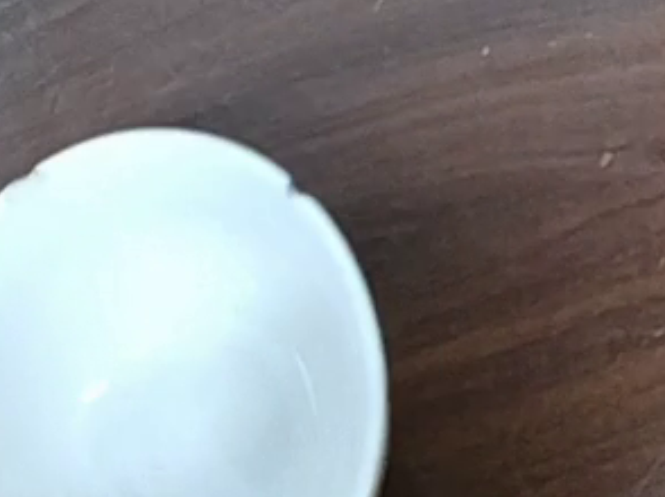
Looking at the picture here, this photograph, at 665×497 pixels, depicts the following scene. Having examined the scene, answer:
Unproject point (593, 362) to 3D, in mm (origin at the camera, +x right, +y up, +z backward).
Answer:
(65, -28, -181)

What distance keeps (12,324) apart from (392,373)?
9.7 centimetres

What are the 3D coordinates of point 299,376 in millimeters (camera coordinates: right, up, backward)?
(-8, -31, -186)

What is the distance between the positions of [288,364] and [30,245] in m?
0.07

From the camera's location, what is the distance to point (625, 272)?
187mm

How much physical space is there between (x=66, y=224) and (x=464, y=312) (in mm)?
102

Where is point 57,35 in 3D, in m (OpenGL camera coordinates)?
(-0.106, 0.083, -0.273)

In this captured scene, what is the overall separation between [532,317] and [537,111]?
0.06 meters

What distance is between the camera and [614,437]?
17.3 centimetres

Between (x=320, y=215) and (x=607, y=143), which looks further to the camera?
(x=607, y=143)

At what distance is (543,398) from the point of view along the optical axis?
7.15 inches

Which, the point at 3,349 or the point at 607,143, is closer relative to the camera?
the point at 3,349

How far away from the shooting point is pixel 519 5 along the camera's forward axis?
0.732 ft

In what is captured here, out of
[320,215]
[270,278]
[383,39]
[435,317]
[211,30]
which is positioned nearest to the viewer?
[320,215]

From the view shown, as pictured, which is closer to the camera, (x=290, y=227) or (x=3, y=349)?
(x=290, y=227)

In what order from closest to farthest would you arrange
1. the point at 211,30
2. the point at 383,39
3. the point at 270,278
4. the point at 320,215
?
the point at 320,215, the point at 270,278, the point at 383,39, the point at 211,30

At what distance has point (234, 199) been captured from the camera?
16.0 centimetres

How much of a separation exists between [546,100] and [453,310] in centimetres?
6.7

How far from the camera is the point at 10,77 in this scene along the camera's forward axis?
274mm

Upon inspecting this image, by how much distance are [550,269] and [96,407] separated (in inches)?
4.89

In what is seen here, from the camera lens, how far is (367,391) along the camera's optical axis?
5.13 inches

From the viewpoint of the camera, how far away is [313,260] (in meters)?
0.15

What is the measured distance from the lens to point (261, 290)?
181 millimetres
